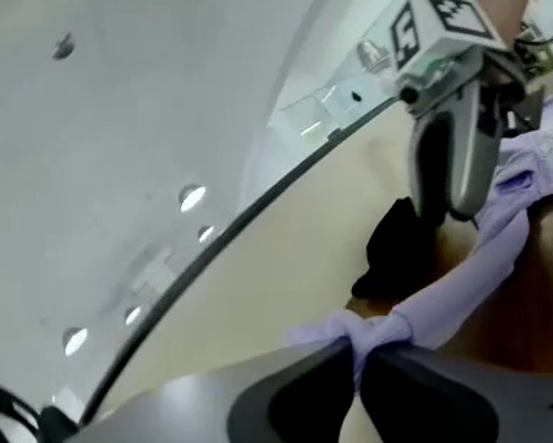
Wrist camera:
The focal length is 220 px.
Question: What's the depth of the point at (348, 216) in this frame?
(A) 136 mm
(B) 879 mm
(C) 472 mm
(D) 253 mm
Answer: (C)

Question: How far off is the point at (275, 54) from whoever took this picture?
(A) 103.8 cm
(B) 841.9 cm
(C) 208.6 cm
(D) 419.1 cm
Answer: (C)

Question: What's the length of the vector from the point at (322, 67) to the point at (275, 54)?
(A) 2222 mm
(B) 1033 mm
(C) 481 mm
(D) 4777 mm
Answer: (A)

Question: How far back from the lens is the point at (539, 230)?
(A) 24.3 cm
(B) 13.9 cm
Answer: (B)

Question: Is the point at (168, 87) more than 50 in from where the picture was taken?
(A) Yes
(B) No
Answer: (A)

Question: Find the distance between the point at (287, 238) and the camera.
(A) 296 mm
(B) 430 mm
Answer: (B)

